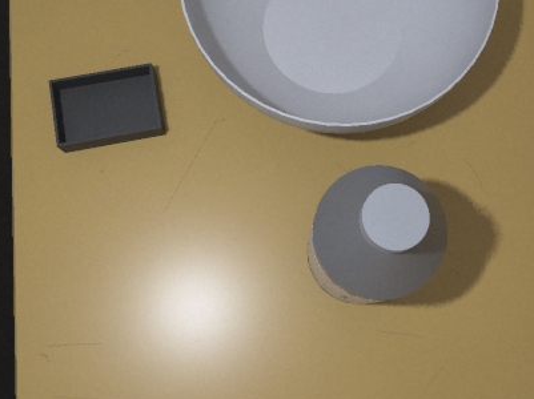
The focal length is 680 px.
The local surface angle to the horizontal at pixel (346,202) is 57°.
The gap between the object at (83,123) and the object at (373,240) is 12.1 centimetres.
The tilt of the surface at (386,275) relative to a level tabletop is 57°.
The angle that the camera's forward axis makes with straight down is 10°.
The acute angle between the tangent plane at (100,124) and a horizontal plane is 0°.
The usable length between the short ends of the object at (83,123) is 6.6 centimetres.
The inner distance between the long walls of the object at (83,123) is 4.4 centimetres.
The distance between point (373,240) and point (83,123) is 26.4 centimetres.
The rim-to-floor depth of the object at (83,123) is 1.6 centimetres.
